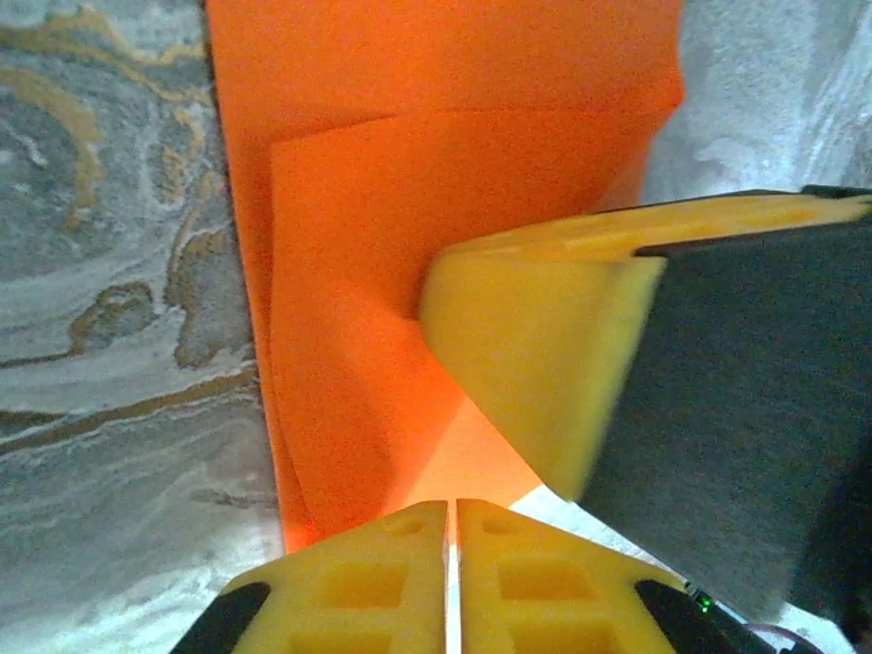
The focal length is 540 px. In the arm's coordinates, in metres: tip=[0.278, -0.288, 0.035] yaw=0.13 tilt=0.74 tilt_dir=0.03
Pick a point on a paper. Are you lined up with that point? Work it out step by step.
Paper: at (368, 232)
Going straight down, the gripper lands at: (385, 470)
Error right in the image ≈ 0.000 m
Error up in the image ≈ 0.049 m
Image right, in the arm's axes = (cos(yaw), sin(yaw)) = (cos(0.13), sin(0.13)) = (0.992, 0.130)
Image up, in the arm's axes = (-sin(yaw), cos(yaw)) = (-0.130, 0.992)
Move = error right * image right + error up * image up = 0.000 * (0.992, 0.130) + 0.049 * (-0.130, 0.992) = (-0.006, 0.049) m
Goal = tip + move = (0.278, -0.288) + (-0.006, 0.049) = (0.272, -0.239) m
Distance to move = sqrt((-0.006)^2 + 0.049^2) = 0.049 m
Lined up (within 0.02 m)? 0.049 >= 0.02, so no
